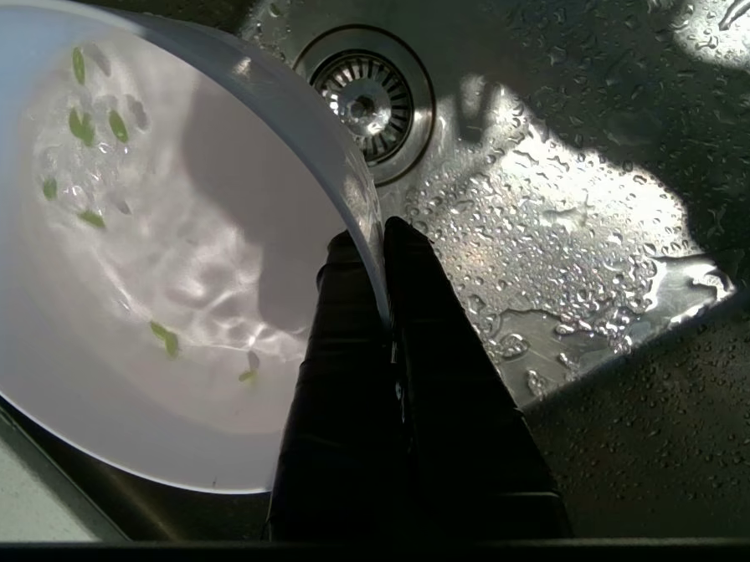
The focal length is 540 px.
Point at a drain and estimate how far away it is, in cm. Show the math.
Position in the image: (359, 67)
Opposite edges: (333, 31), (420, 155)
Span in the image = √((420 - 333)² + (155 - 31)²) = 151 px
Actual span ≈ 10.5 cm
Depth = focal length · actual span / span in the image = 540 · 10.5 / 151 = 37.5 cm
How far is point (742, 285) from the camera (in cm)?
34.2
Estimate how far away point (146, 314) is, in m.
0.17
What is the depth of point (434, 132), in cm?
37.6
